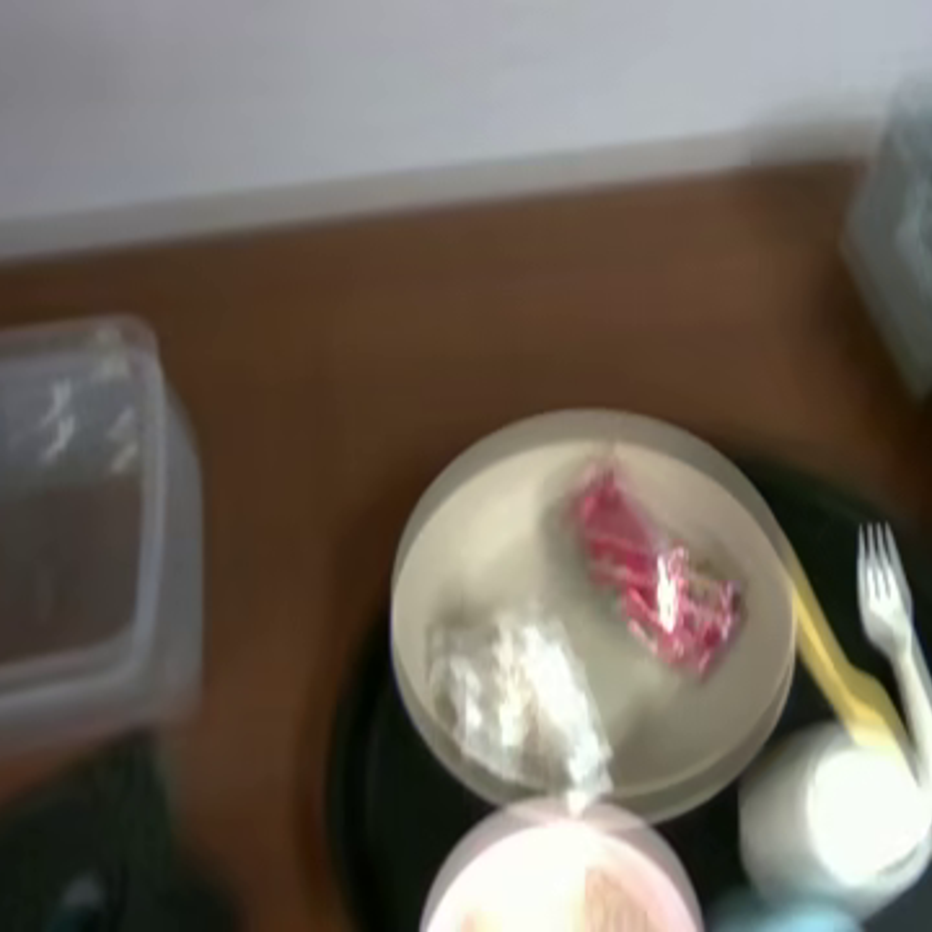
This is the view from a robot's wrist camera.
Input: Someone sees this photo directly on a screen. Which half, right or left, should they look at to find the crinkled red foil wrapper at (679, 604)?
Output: right
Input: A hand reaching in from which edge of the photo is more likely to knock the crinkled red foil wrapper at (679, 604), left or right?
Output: right
